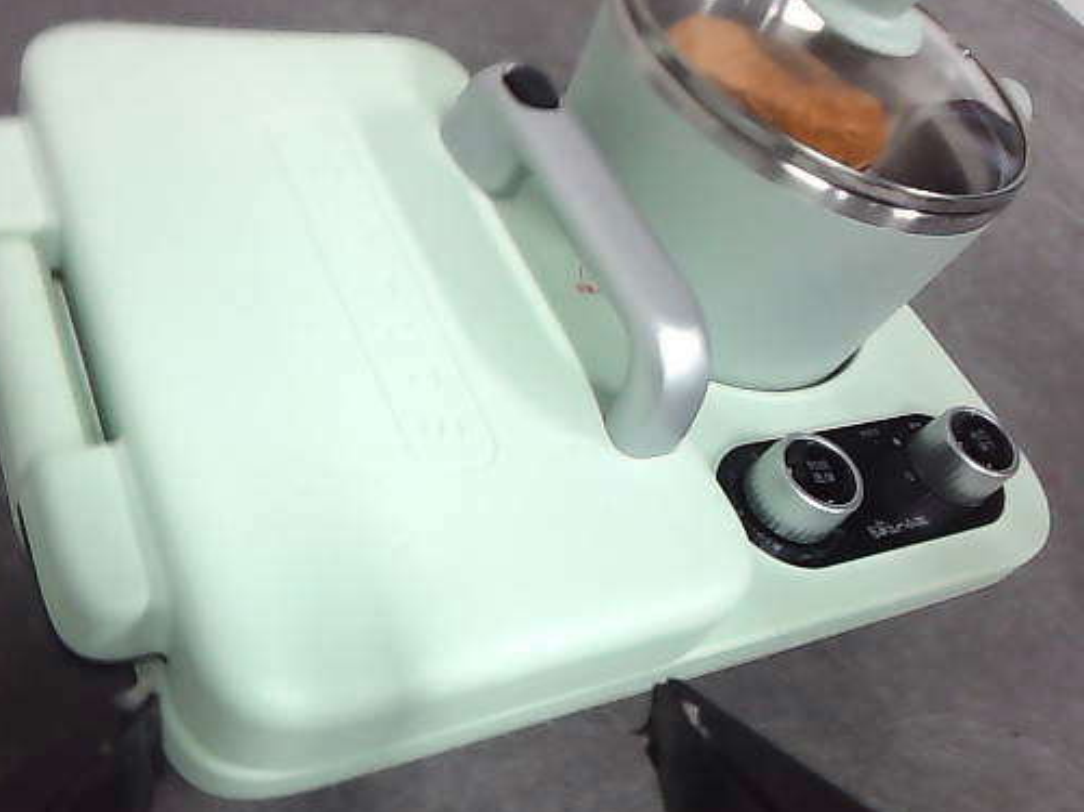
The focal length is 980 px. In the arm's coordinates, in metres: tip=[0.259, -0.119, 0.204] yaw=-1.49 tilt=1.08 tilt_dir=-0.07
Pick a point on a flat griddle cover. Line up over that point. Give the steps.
Flat griddle cover: pixel (329, 373)
Spot straight below the gripper: below the picture
Error right in the picture: about -0.001 m
Error up in the picture: about 0.144 m
Picture right, in the arm's axes = (cos(yaw), sin(yaw)) = (cos(-1.49), sin(-1.49)) = (0.081, -0.997)
Picture up, in the arm's axes = (-sin(yaw), cos(yaw)) = (0.997, 0.081)
Move = error right * picture right + error up * picture up = -0.001 * (0.081, -0.997) + 0.144 * (0.997, 0.081) = (0.143, 0.013) m
New position = tip + move = (0.259, -0.119) + (0.143, 0.013) = (0.402, -0.106) m
Length of the move = sqrt(0.143^2 + 0.013^2) = 0.144 m
Lined up to begin with (within 0.02 m)? 0.144 >= 0.02, so no
